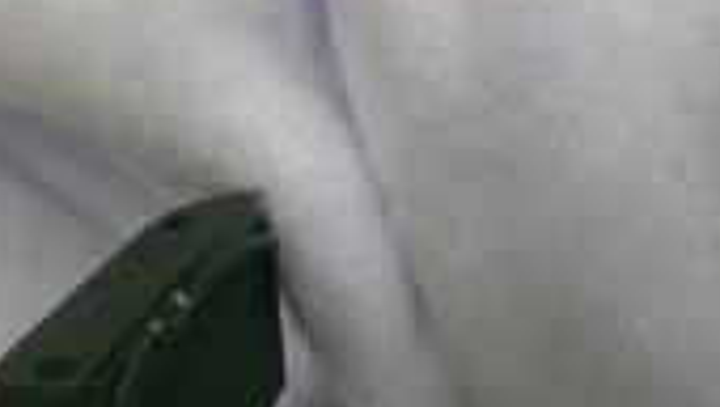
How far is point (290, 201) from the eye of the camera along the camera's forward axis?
124mm

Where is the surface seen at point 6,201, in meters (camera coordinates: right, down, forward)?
(-0.062, -0.001, 0.180)

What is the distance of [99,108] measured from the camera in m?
0.14

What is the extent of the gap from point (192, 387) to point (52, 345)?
1.4 centimetres

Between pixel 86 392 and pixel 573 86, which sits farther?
pixel 573 86

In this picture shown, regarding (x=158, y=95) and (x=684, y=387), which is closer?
(x=684, y=387)

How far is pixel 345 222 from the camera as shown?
0.404ft

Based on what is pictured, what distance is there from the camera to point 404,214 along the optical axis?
124mm

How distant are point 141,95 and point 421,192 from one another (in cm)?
4.5

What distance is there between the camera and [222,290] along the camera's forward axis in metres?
0.09

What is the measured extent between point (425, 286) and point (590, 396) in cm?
3.0

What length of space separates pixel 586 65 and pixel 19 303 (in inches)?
4.28

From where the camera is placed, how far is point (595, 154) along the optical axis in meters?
0.11

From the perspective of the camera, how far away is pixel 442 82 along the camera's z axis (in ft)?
0.40

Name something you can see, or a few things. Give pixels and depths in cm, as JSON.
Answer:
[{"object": "cloth", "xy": [484, 163], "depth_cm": 11.5}]

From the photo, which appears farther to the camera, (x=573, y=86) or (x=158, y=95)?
(x=158, y=95)

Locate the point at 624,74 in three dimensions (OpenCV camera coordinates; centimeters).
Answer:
(3.4, -1.7, 11.3)

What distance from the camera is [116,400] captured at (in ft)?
0.24
